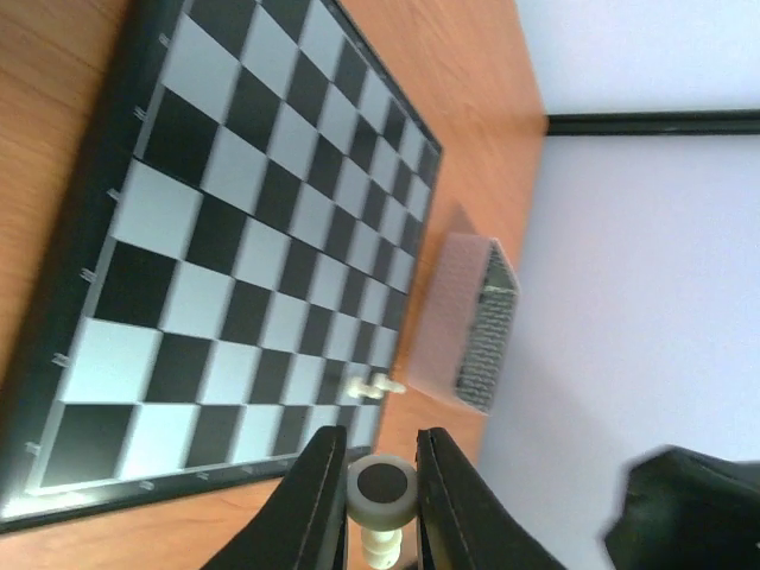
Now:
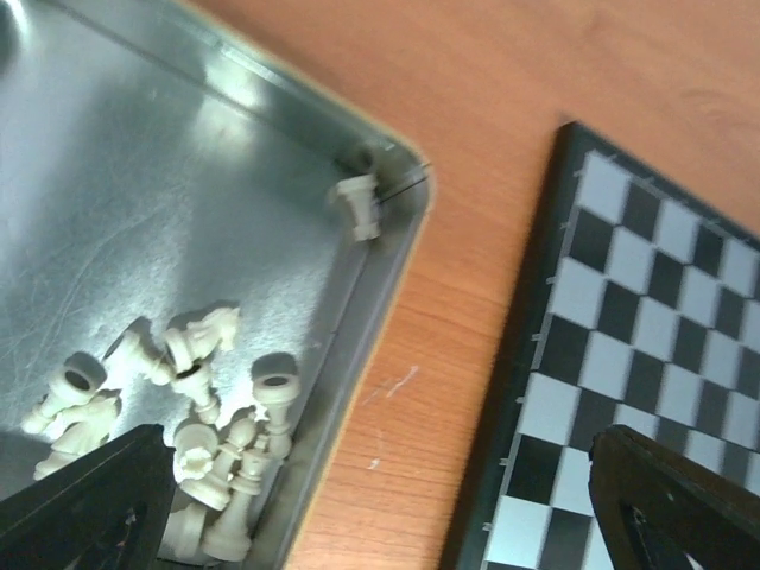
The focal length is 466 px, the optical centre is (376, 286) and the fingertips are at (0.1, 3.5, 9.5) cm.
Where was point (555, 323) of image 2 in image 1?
[168, 101]
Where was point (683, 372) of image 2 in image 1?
[317, 193]
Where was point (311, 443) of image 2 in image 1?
out of view
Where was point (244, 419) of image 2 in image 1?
out of view
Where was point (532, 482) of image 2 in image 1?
[134, 302]
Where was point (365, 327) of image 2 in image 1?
out of view
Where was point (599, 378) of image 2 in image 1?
[225, 182]
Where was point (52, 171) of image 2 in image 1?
out of view
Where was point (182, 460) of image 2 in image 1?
out of view
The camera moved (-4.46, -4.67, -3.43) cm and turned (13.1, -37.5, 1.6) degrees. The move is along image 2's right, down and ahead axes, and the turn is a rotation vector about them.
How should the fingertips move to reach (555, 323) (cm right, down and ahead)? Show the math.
Same point in image 1: (168, 101)
Lens distortion: small
With the camera's turn undone = (168, 101) rotated by (-13.1, 37.5, -1.6) degrees = (488, 227)
Disparity in y = 227 − 323 = -96 px
Pixels from centre = 227 − 286 = -59 px
Depth = (focal length × move down − pixels from centre × move ahead) ÷ disparity = (466 × (-4.67) − (-59) × (-3.43)) ÷ (-96) = (-2176.22 − 202.37) ÷ (-96) = -2378.59 ÷ (-96) = 24.8 cm
Right of the camera = (x − centre x) × depth ÷ focal length = (555 − 376) × 24.8 ÷ 466 = 9.5 cm
Down from the camera = (y − centre y) × depth ÷ focal length = (323 − 286) × 24.8 ÷ 466 = 2.0 cm
Offset = (right, down, depth) − fingertips = (9.5, 2.0, 24.8) − (0.1, 3.5, 9.5) = (9.4, -1.5, 15.3) cm
Between the fingers? no
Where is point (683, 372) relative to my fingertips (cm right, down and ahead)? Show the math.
Same point in image 1: (317, 193)
Lens distortion: small
With the camera's turn undone = (317, 193) rotated by (-13.1, 37.5, -1.6) degrees = (646, 296)
Disparity in y = 296 − 372 = -76 px
Pixels from centre = 296 − 286 = 10 px
Depth = (focal length × move down − pixels from centre × move ahead) ÷ disparity = (466 × (-4.67) − 10 × (-3.43)) ÷ (-76) = (-2176.22 − (-34.3)) ÷ (-76) = -2141.92 ÷ (-76) = 28.2 cm
Right of the camera ≈ 18.8 cm
Down from the camera ≈ 5.3 cm
Offset = (right, down, depth) − fingertips = (18.8, 5.3, 28.2) − (0.1, 3.5, 9.5) = (18.7, 1.8, 18.7) cm
Between the fingers? no
